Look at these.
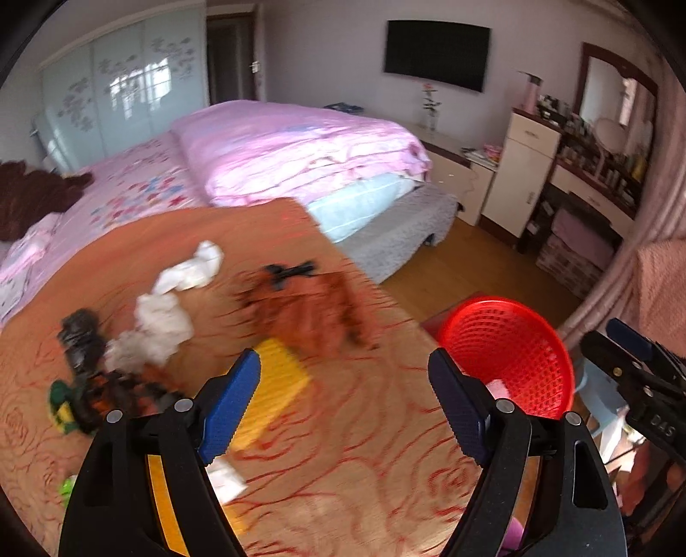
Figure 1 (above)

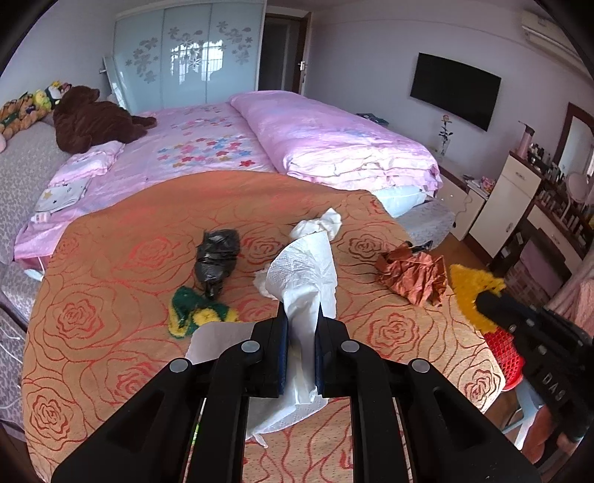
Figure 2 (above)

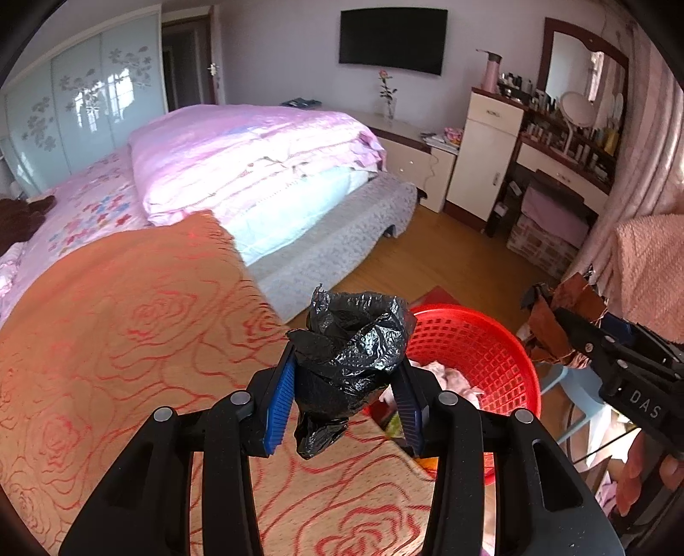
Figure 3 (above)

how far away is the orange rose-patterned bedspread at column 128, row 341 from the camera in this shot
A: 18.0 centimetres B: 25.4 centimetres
A
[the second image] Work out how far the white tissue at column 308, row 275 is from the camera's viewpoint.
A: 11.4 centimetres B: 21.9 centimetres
A
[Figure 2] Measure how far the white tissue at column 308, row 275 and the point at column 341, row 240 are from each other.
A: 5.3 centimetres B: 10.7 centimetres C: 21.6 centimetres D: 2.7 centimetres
C
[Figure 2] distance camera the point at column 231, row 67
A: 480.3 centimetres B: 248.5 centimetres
B
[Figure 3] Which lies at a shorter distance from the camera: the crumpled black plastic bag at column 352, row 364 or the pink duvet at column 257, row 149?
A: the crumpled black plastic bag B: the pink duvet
A
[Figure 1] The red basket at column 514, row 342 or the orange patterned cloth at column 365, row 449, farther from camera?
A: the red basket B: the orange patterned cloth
A
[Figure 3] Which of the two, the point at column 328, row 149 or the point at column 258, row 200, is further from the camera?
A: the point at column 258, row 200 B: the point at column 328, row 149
B
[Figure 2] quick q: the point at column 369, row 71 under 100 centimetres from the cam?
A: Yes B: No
B
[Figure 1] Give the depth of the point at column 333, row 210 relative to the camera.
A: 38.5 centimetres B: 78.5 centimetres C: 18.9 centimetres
B
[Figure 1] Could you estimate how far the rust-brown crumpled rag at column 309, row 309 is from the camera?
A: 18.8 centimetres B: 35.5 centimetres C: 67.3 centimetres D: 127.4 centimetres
A
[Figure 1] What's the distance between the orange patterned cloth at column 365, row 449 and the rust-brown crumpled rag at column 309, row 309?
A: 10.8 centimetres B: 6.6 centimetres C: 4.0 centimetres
A
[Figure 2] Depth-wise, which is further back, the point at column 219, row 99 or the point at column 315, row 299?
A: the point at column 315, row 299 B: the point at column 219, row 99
B
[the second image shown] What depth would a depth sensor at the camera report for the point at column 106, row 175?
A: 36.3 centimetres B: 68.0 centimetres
B
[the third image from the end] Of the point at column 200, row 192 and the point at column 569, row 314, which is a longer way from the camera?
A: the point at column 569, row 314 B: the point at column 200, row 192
A
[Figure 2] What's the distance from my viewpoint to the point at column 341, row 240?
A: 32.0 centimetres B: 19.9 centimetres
A
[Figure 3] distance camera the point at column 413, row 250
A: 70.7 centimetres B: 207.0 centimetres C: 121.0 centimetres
C
